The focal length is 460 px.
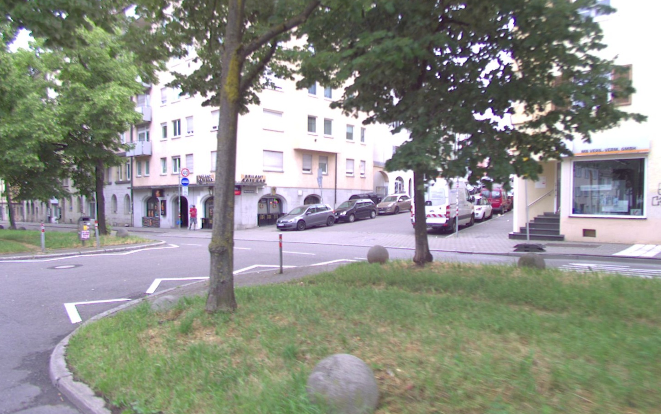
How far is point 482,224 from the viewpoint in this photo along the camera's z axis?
2358 centimetres

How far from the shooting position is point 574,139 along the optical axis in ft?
21.3

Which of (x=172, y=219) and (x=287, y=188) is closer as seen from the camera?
(x=287, y=188)

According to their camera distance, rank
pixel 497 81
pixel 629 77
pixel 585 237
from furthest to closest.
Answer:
pixel 585 237 > pixel 629 77 > pixel 497 81

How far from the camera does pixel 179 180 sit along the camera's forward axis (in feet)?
101

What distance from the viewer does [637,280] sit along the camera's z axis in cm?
539

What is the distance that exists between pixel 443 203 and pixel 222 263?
530 inches

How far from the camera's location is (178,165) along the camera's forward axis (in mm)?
35655

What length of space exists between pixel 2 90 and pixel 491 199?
27.8 meters

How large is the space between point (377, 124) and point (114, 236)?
31.7 meters

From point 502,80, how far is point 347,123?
32.2 metres

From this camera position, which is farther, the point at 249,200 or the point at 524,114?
the point at 249,200

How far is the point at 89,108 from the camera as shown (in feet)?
56.0

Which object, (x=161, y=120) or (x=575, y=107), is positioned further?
(x=161, y=120)

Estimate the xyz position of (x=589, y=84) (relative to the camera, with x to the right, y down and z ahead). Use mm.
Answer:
(3522, -1615, 6193)

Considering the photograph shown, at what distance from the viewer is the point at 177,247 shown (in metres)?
12.6

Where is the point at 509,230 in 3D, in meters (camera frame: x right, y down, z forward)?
(8.02, 1.00, 20.31)

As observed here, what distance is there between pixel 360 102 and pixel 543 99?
9.14 ft

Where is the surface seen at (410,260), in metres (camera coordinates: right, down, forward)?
(1.40, 0.91, 7.97)

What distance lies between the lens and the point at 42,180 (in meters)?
17.6

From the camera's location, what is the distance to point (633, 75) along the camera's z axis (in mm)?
5715

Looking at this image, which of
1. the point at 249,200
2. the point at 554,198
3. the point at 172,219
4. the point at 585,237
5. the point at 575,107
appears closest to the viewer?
the point at 575,107

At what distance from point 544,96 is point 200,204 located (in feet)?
96.5
